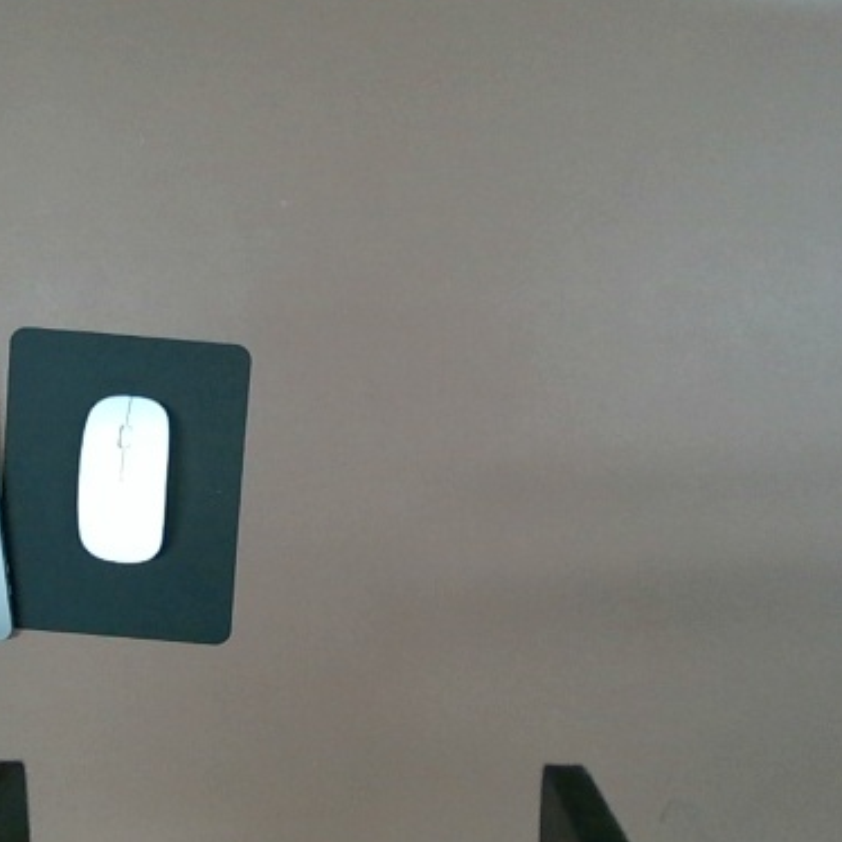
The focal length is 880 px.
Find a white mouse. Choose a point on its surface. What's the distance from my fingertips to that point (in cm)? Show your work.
Where the fingertips would meet: at (283, 810), depth ≈ 16.4 cm
White mouse: at (129, 426), depth ≈ 58.4 cm
Forward = object depth − fingertip depth = 58.4 − 16.4 = 42.0 cm
Right of the fingertips ≈ -12.9 cm
Down from the fingertips ≈ -9.8 cm
Straight-line distance = √(forward² + right² + down²) = √(42.0² + (-12.9)² + (-9.8)²) = 45.0 cm
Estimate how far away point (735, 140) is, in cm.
58.5
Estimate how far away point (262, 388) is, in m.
0.595
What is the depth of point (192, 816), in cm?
62.3
